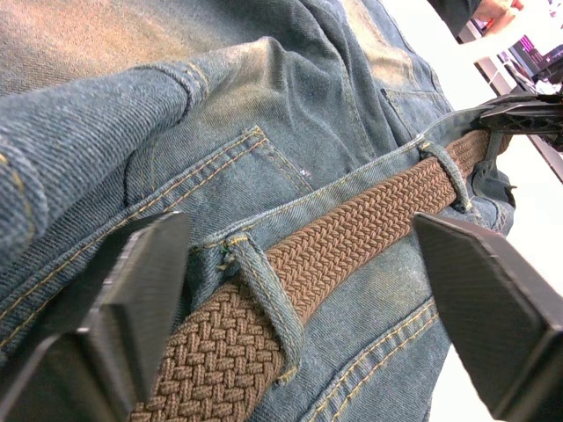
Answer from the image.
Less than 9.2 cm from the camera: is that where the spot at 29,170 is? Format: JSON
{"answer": true}
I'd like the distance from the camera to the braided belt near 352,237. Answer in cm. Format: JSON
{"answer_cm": 15.0}
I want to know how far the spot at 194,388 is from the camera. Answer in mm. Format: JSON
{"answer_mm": 88}
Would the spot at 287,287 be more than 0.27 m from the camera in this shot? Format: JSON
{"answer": false}
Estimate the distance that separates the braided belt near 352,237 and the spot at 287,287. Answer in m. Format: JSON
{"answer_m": 0.045}
